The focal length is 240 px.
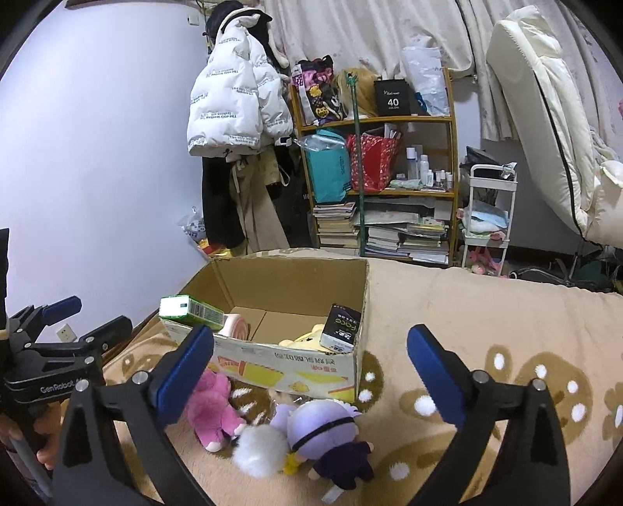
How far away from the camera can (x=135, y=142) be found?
850mm

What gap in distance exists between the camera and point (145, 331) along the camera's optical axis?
1.661 ft

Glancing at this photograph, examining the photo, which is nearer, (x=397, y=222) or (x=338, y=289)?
(x=338, y=289)

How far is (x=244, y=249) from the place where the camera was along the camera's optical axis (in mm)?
1215

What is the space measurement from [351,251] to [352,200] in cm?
25.4

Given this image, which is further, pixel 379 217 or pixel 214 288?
pixel 379 217

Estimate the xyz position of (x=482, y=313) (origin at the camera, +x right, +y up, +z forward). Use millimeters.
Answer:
(283, -91, 314)

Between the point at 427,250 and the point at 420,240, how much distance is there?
0.062 metres

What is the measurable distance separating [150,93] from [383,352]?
1.464m

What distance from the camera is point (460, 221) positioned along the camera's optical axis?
2.851ft

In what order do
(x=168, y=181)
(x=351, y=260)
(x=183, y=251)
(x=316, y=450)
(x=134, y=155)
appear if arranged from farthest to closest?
1. (x=183, y=251)
2. (x=168, y=181)
3. (x=134, y=155)
4. (x=351, y=260)
5. (x=316, y=450)

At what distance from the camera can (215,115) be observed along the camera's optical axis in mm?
711

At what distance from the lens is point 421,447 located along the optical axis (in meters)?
0.175

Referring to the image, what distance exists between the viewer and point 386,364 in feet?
0.931

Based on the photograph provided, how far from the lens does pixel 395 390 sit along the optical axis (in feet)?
0.810

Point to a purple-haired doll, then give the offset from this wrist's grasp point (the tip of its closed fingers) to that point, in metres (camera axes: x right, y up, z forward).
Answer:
[327,428], offset (0.015, -0.124, 0.056)

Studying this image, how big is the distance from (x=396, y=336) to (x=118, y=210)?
1213 mm

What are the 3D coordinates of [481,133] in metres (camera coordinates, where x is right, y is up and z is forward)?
(0.854, 0.626, 0.855)
